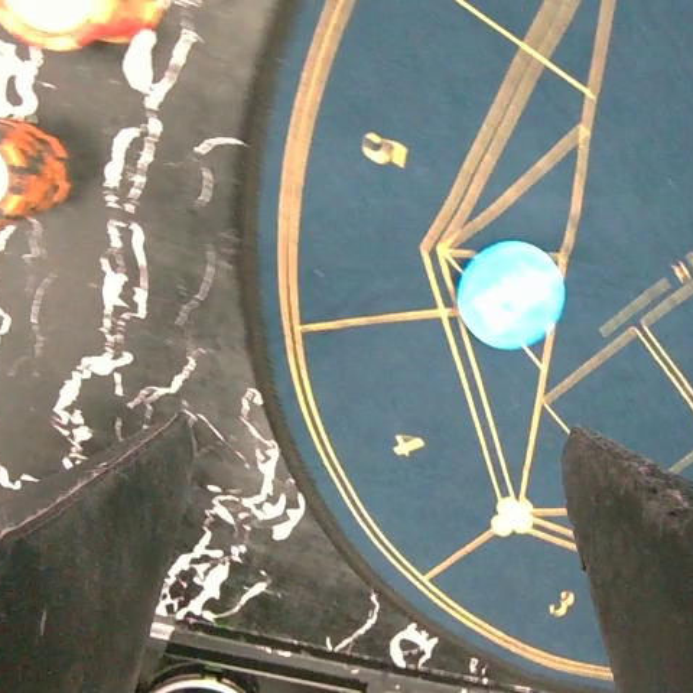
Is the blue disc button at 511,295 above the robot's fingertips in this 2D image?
Yes.

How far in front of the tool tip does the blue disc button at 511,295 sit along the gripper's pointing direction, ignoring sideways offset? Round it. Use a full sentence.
Ignoring sideways offset, the blue disc button at 511,295 is ahead of the fingertips along the gripper's axis by 5 in.

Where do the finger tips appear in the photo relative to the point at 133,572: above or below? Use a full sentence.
The finger tips appear above the point at 133,572 in the photo.

